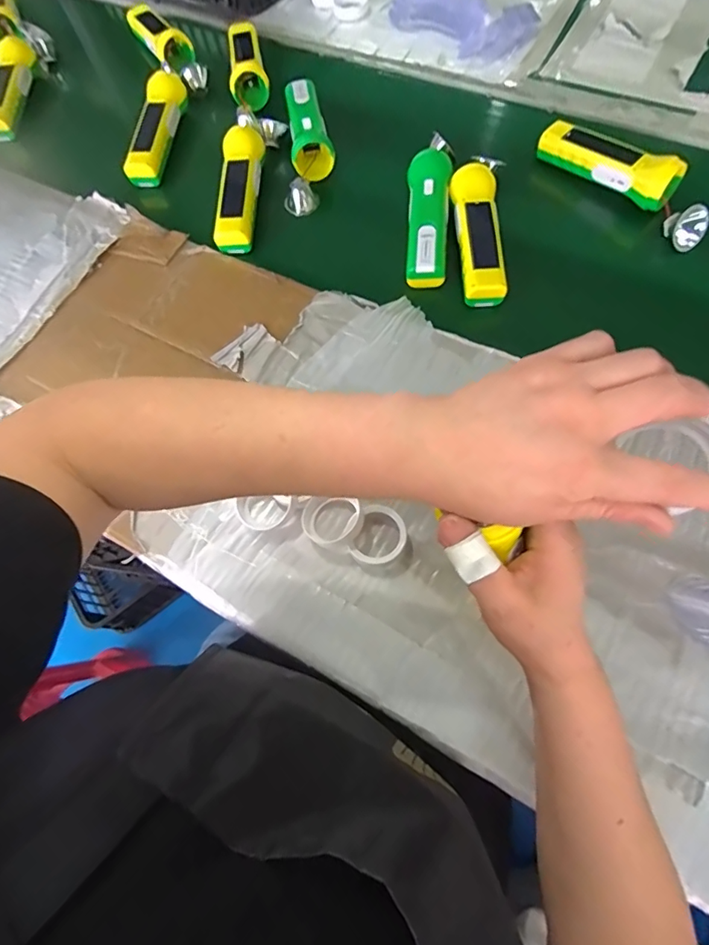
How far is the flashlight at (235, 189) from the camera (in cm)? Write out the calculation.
Endpoints: (245, 126), (233, 254)
Real size ~ 15.8 cm
Apparent size = sqrt((245 - 233)**2 + (254 - 126)**2) = 129 px
Focal length ~ 480 px
Distance = focal length * real size / apparent size = 480 * 15.8 / 129 = 58.8 cm
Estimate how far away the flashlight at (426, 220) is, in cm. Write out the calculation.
Endpoints: (436, 132), (424, 289)
Real size ~ 18.2 cm
Apparent size = sqrt((436 - 424)**2 + (289 - 132)**2) = 157 px
Distance = focal length * real size / apparent size = 480 * 18.2 / 157 = 55.6 cm
